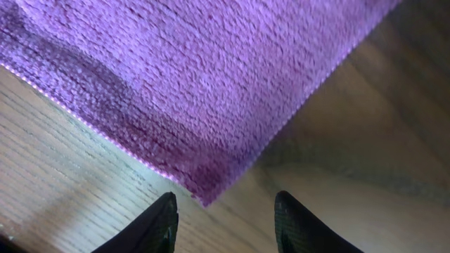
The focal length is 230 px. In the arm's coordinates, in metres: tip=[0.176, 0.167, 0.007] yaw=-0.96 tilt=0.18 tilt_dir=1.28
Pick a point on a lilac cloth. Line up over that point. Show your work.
Lilac cloth: at (186, 76)
Going straight down, the gripper lands at: (227, 185)
Error right in the image ≈ -0.018 m
Error up in the image ≈ 0.053 m
Image right, in the arm's axes = (cos(yaw), sin(yaw)) = (cos(-0.96), sin(-0.96)) = (0.574, -0.819)
Image up, in the arm's axes = (-sin(yaw), cos(yaw)) = (0.819, 0.574)
Move = error right × image right + error up × image up = -0.018 × (0.574, -0.819) + 0.053 × (0.819, 0.574) = (0.033, 0.045) m
New position = tip + move = (0.176, 0.167) + (0.033, 0.045) = (0.209, 0.212) m
Length of the move = √(0.033² + 0.045²) = 0.056 m
Lined up already (within 0.02 m)? 0.056 ≥ 0.02, so no
